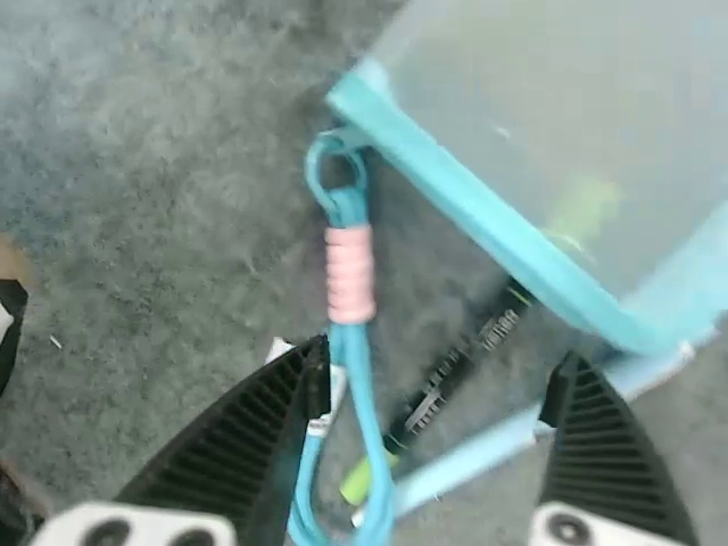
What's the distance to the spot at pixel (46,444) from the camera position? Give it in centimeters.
18.5
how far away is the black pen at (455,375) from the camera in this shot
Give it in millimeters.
179
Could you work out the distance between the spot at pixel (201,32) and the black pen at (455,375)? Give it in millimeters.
136
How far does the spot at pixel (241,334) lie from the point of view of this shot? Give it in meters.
0.177
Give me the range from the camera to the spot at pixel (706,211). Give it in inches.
6.8
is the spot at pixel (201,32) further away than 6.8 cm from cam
Yes.
